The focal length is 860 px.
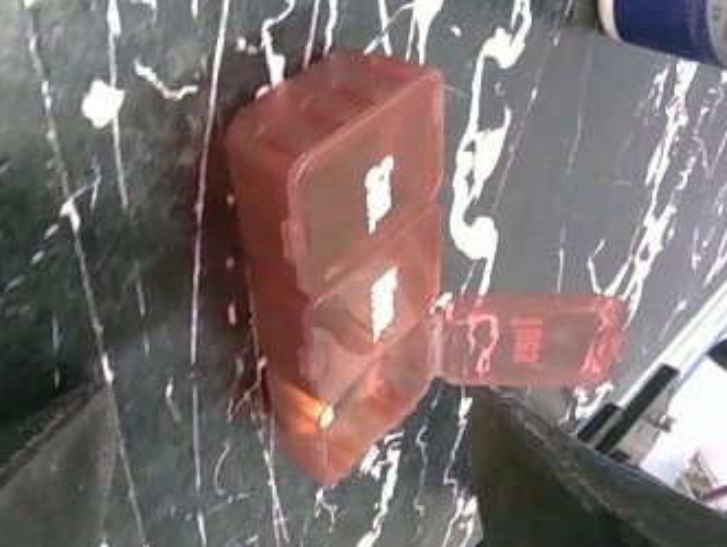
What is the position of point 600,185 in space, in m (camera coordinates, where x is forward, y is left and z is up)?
(0.303, -0.081, 0.030)

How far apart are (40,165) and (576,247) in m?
0.226

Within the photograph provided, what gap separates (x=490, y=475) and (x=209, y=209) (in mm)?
66

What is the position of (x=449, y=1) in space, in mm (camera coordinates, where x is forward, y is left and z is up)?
(184, -18, 57)

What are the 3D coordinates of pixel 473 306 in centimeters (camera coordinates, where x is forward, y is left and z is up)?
(19.1, -2.4, -0.7)

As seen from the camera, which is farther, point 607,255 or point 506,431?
point 607,255

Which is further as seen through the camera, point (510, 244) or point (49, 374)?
point (510, 244)

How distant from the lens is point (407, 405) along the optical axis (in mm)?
194

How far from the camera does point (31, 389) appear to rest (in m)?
0.135

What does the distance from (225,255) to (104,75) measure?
47 mm

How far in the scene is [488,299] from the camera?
0.628ft

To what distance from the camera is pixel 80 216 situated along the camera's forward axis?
0.423ft

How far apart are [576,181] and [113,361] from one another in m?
0.183

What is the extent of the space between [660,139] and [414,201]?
0.670ft

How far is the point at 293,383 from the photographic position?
16.6 cm

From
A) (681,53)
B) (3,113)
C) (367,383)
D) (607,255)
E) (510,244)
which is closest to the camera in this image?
(3,113)

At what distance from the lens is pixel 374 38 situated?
6.64 inches

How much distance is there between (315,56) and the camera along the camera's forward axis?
15.7 cm

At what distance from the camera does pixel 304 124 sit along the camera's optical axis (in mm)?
137

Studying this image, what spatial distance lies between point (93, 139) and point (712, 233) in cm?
41.1

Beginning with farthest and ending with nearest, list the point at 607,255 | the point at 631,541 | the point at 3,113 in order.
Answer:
the point at 607,255 > the point at 3,113 > the point at 631,541

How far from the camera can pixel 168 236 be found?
14.6 centimetres

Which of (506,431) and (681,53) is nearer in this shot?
(506,431)
